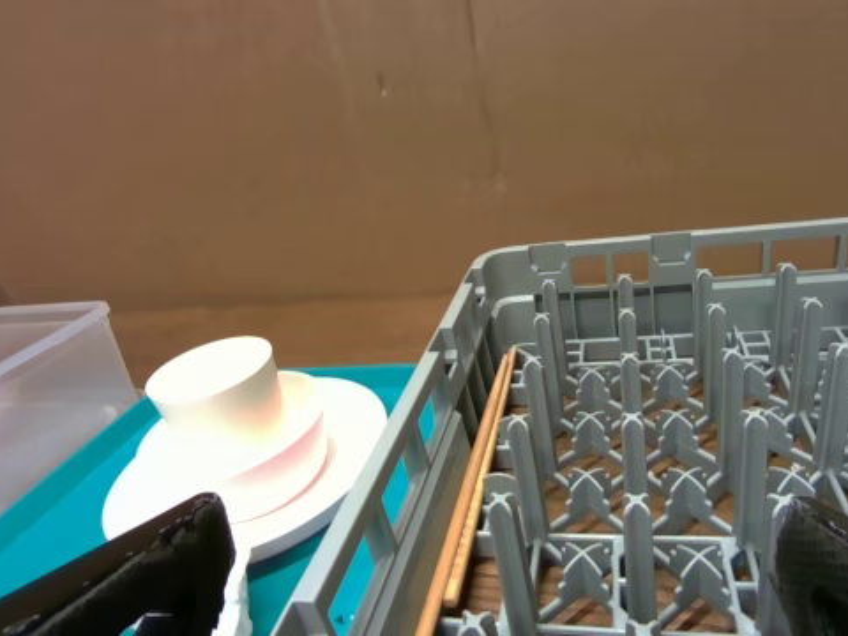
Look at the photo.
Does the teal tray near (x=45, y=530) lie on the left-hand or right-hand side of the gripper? Left.
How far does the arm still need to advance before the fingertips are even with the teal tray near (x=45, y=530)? 8.5 inches.
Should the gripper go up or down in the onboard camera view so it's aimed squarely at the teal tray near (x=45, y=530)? Down.
